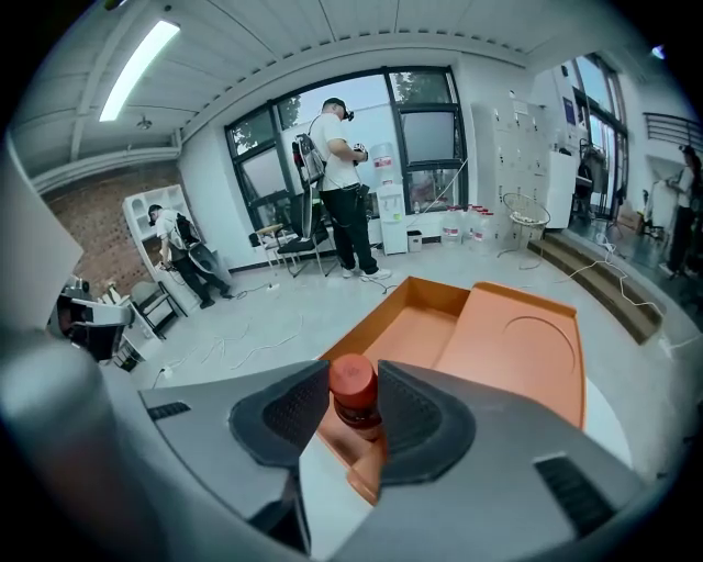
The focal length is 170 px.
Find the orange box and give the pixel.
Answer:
(516, 352)

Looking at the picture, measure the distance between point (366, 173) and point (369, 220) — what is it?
67.7cm

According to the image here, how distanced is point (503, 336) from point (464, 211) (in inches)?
105.38

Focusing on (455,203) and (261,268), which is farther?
(261,268)

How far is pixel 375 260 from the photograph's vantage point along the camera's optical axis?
1671mm

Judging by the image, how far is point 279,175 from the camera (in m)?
2.298

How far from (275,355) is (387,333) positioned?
114.4cm

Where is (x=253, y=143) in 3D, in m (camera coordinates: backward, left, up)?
(-2.025, 1.656, 2.254)

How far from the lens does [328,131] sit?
1.000m

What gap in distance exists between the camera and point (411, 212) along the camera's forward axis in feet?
7.444

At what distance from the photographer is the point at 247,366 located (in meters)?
1.030

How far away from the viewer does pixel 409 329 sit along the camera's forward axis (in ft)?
0.839

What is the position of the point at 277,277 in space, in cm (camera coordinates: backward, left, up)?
(-229.1, 111.2, 4.2)

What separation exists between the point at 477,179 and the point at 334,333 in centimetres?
255.5

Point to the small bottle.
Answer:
[354,388]

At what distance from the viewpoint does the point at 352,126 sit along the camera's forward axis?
1.851m

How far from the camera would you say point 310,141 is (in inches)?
42.51

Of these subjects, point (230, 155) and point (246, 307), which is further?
point (230, 155)

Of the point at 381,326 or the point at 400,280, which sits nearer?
the point at 381,326
